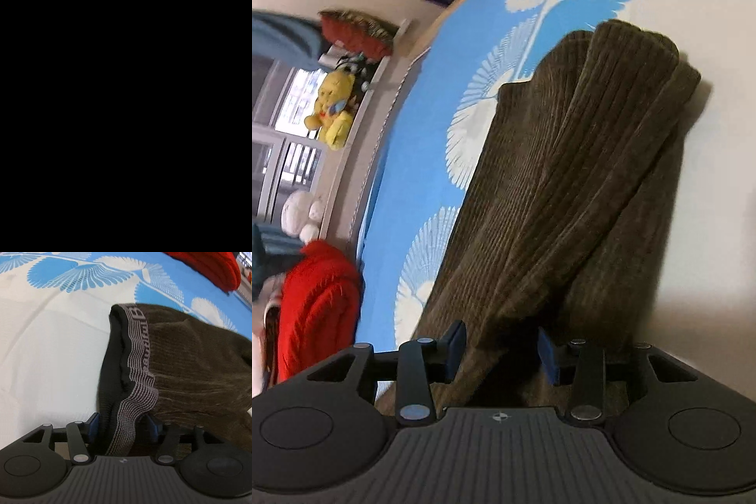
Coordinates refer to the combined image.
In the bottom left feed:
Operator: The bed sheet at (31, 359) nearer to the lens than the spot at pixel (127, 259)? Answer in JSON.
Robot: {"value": true}
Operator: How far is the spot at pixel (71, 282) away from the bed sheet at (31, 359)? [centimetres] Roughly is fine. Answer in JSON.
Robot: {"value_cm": 19}
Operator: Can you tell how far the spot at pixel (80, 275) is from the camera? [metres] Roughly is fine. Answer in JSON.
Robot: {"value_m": 0.25}
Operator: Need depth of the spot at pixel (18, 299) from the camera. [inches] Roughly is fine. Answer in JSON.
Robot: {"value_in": 7}
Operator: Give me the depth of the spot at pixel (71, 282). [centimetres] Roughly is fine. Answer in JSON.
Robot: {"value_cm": 24}
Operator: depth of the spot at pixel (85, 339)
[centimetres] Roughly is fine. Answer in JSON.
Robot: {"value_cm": 20}
